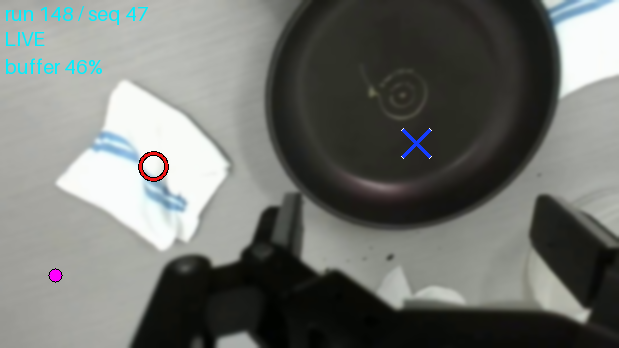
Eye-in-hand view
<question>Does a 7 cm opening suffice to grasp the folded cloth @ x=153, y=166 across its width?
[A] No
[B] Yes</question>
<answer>[A] No</answer>
